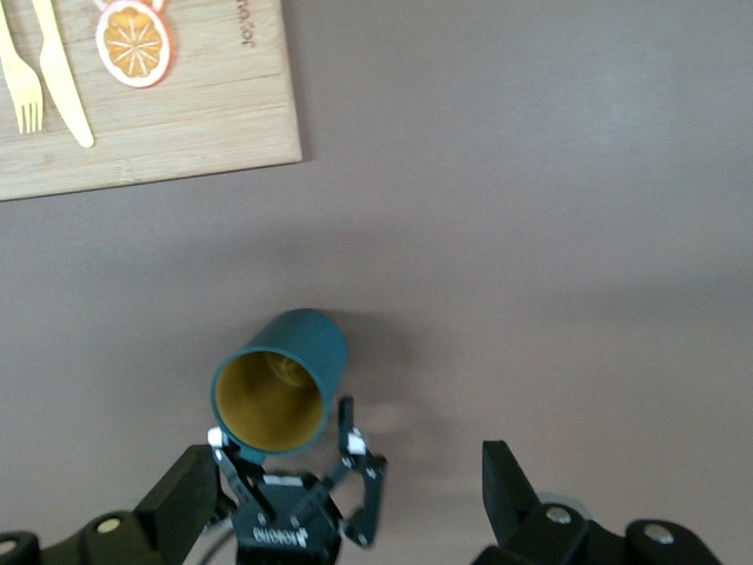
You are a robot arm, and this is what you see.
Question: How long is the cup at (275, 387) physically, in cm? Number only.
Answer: 12.0

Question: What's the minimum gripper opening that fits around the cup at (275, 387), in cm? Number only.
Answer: 7.9

